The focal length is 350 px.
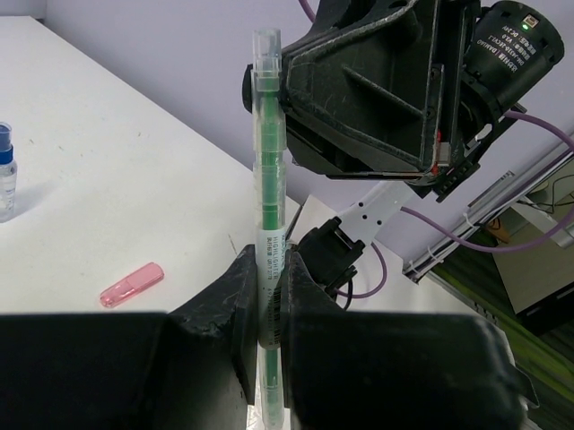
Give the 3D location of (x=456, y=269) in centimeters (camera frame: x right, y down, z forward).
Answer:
(150.2, 45.2, 309.7)

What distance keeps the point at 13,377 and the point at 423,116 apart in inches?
6.02

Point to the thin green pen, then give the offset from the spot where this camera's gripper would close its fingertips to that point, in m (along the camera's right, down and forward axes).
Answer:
(269,161), offset (0.001, -0.033, -0.047)

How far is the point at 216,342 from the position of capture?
6.1cm

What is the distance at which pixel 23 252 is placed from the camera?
1.307ft

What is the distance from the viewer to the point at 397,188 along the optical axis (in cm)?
49.3

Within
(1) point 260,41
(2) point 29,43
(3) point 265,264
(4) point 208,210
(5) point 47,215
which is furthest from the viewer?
(2) point 29,43

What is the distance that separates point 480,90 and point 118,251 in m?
0.440

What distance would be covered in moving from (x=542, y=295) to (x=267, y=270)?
3.660 m

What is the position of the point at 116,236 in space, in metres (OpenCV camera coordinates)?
(-0.232, 0.026, 0.476)

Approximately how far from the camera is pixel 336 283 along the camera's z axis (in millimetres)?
484

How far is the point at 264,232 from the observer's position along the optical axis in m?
0.111

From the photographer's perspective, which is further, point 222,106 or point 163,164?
point 222,106

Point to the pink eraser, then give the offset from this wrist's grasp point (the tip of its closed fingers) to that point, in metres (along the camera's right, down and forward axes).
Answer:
[133, 285], offset (-0.183, 0.066, 0.282)

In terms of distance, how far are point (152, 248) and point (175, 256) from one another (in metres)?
0.033

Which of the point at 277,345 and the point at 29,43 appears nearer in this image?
the point at 277,345

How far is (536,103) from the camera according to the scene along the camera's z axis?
0.589 m

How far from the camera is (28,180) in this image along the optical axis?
1.523 ft

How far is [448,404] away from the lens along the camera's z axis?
0.029 metres
